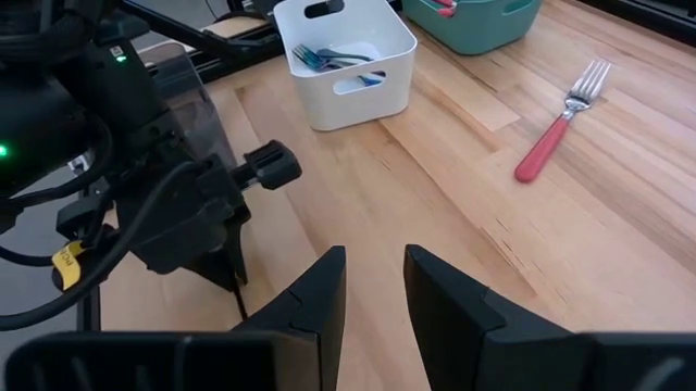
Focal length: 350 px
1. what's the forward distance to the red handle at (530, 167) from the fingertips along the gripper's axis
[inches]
9.3 inches forward.
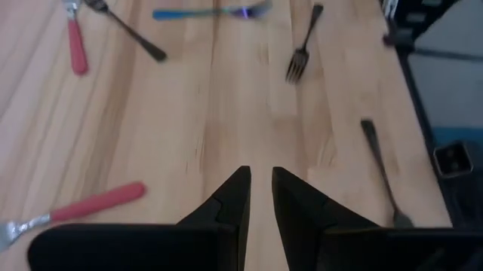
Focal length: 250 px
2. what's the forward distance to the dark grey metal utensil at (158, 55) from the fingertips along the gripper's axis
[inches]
11.8 inches forward.
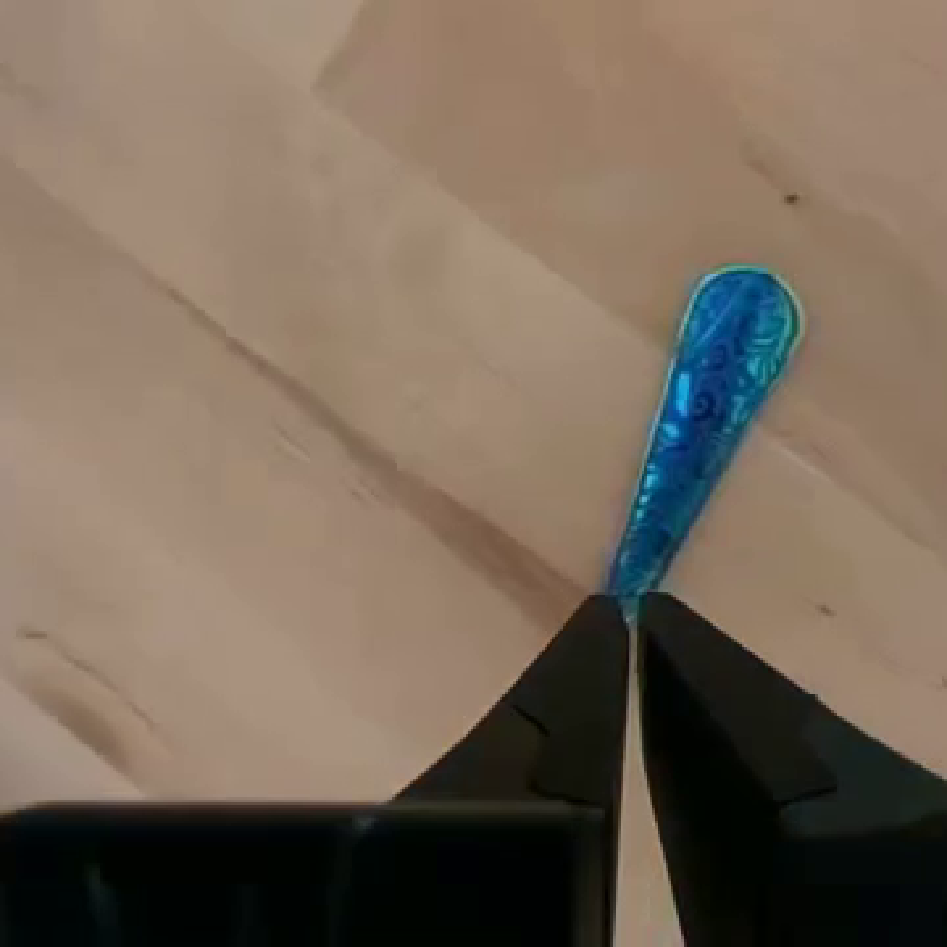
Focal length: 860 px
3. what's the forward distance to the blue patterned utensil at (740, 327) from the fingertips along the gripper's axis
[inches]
2.1 inches forward.
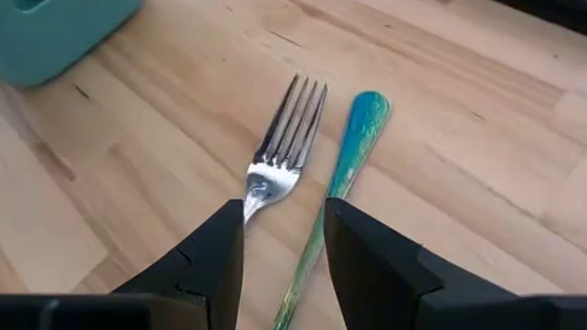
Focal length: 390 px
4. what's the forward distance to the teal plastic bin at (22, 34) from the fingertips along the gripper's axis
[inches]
5.4 inches forward.
